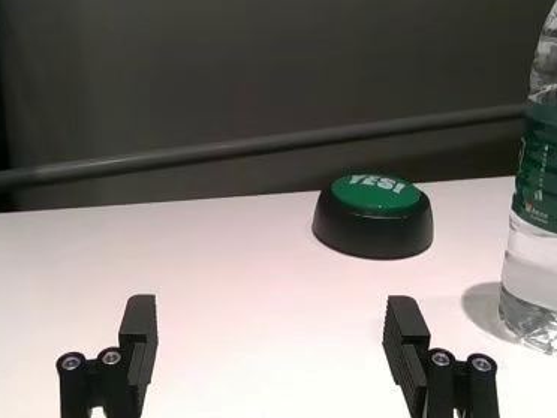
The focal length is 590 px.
How wide must the gripper open to fit around the green-topped button at (370, 214)?
a: 127 mm
b: 78 mm
b: 78 mm
Estimate the distance between the camera and the green-topped button at (370, 214).
a: 86 mm
b: 182 mm
c: 817 mm
d: 386 mm
d: 386 mm
